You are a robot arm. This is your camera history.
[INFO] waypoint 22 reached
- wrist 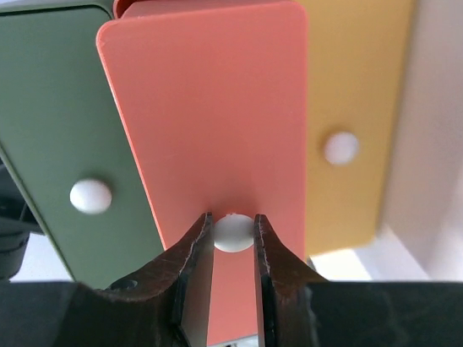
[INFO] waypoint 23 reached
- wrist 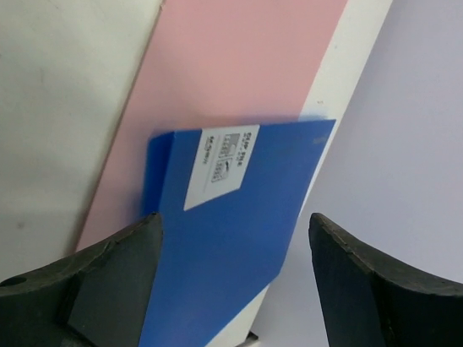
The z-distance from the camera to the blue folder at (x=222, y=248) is 11 inches.
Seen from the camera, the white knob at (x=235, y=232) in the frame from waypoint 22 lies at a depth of 5 inches.
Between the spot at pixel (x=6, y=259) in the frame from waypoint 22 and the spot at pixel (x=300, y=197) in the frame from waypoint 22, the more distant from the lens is the spot at pixel (x=6, y=259) in the frame from waypoint 22.
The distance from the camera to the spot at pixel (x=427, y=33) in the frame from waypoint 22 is 6 inches.
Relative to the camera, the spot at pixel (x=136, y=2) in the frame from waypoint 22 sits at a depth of 6 inches.
